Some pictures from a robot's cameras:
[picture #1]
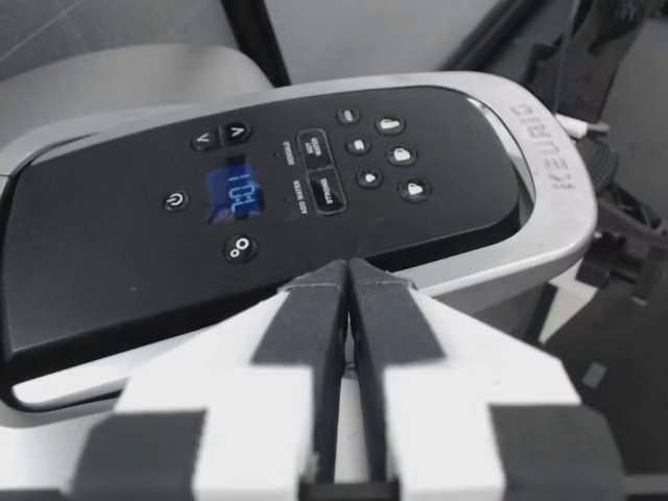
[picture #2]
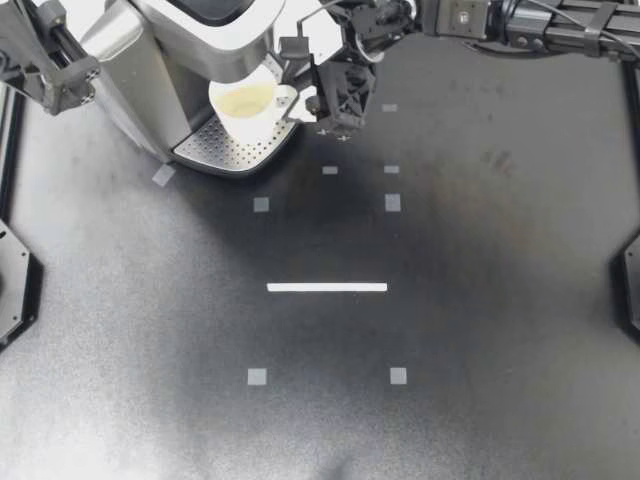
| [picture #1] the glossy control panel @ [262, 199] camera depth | 8.6 in. |
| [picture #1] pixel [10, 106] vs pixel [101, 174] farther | Pixel [10, 106]. |
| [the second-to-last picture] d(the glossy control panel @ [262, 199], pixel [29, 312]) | 3.2 in. |
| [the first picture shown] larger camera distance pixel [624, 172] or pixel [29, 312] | Pixel [624, 172]. |
